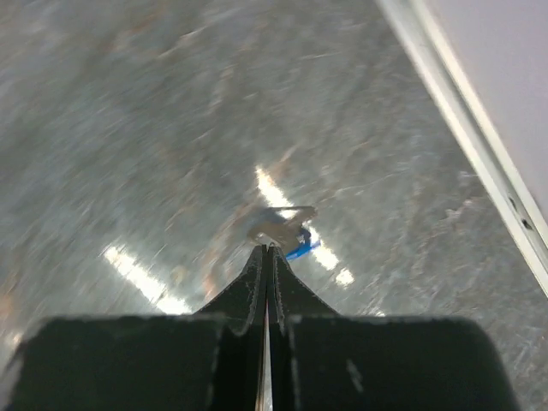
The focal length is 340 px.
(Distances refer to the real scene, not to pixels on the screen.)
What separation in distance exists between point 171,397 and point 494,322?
0.28 m

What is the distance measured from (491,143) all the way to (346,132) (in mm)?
106

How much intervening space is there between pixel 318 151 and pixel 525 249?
16.8cm

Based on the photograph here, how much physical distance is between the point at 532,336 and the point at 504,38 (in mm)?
216

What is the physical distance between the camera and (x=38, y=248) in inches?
7.20

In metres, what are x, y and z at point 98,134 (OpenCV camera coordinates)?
(-0.091, -0.038, 0.175)

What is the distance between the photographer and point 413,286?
0.741 feet

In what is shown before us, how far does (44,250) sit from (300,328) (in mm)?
197

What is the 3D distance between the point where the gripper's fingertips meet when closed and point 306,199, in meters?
0.06

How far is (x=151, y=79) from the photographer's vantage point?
173mm

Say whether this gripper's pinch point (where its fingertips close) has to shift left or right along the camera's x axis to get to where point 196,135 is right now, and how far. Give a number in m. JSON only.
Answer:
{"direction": "left", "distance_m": 0.040}

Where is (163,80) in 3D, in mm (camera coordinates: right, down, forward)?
(-57, -66, 174)

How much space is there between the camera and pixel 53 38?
0.533 feet

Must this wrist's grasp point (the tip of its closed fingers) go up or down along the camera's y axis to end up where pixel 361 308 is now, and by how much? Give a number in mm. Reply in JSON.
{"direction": "down", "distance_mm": 48}

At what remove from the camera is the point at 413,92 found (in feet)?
0.65

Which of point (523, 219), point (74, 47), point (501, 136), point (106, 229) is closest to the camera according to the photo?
point (74, 47)

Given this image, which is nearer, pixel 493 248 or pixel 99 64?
pixel 99 64

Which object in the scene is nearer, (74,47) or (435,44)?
(74,47)

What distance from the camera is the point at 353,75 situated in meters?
0.19

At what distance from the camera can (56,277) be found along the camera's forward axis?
7.39 inches

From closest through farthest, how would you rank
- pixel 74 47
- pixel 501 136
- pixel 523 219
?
pixel 74 47
pixel 501 136
pixel 523 219

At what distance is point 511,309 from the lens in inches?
9.59

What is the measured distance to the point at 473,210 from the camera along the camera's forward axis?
0.22 m

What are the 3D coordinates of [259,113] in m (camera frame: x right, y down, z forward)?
(-0.007, -0.051, 0.186)

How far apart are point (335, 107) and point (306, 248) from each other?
0.281 feet

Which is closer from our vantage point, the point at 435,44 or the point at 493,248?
the point at 435,44

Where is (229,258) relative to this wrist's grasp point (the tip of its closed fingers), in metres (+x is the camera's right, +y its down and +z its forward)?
(-0.024, 0.010, 0.052)
